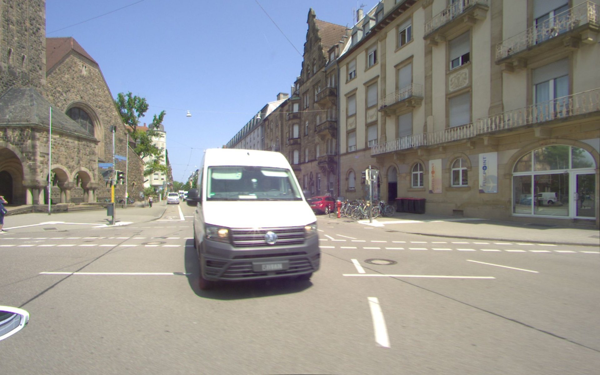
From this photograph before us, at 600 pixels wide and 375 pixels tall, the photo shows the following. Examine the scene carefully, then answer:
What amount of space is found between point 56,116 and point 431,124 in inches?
1247

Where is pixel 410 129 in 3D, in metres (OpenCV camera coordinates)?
(8.47, -4.72, 23.61)

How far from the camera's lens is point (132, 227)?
54.0 feet

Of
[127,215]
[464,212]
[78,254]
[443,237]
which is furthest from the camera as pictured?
[127,215]

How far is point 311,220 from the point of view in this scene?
526 centimetres

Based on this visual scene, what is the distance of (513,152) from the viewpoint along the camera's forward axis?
16121mm

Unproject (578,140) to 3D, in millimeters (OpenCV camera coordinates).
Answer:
(12257, -2238, 13524)

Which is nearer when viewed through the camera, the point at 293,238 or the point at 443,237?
the point at 293,238

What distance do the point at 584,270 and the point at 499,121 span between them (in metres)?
11.5

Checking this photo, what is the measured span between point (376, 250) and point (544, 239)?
22.9 ft

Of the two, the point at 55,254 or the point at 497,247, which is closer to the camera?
the point at 55,254

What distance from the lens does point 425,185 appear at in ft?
71.7

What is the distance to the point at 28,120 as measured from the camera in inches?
968

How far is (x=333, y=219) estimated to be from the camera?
69.1 feet

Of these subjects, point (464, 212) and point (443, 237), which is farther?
point (464, 212)

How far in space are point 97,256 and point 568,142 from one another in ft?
61.5

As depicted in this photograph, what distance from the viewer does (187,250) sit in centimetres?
892

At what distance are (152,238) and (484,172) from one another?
17512mm

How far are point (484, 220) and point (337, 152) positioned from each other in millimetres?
18574

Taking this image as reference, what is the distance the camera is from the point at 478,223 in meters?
16.3

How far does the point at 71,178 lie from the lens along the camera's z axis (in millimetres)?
27690

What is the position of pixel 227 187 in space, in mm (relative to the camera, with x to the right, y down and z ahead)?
(-1608, -131, 6732)

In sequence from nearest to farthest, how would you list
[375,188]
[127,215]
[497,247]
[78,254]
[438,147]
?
1. [78,254]
2. [497,247]
3. [438,147]
4. [127,215]
5. [375,188]
